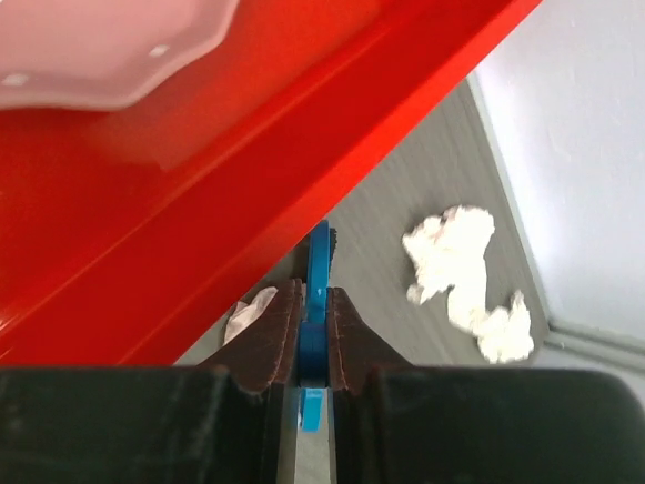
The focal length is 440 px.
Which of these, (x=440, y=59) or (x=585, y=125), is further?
(x=585, y=125)

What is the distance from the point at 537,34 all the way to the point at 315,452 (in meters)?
0.331

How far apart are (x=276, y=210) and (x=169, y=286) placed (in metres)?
0.044

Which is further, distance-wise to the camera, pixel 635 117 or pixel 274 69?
pixel 635 117

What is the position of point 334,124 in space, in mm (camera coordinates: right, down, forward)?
(5, -52, 191)

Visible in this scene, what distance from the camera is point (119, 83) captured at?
0.162m

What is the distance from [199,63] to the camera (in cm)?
19.7

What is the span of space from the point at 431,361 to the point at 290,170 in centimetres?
23.6

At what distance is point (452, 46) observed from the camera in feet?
0.695

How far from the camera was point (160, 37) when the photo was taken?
0.173m

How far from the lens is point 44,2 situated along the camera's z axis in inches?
5.90

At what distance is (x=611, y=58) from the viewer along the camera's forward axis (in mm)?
295

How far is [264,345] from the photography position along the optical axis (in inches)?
3.48

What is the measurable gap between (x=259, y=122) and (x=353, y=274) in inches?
4.50

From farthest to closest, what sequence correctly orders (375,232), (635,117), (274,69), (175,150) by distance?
(635,117) → (375,232) → (274,69) → (175,150)

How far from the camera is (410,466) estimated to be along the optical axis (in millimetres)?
32

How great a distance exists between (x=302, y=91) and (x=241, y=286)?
0.132 meters

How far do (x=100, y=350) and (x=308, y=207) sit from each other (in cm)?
8.1

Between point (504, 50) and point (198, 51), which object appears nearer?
point (198, 51)

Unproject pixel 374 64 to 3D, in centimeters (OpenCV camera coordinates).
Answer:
(2.8, -9.5, 23.2)

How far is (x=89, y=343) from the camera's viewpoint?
135mm

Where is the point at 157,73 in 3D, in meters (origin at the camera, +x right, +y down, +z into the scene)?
(-0.064, -0.065, 0.167)

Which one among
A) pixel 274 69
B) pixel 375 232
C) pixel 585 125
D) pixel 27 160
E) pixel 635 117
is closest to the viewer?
pixel 27 160
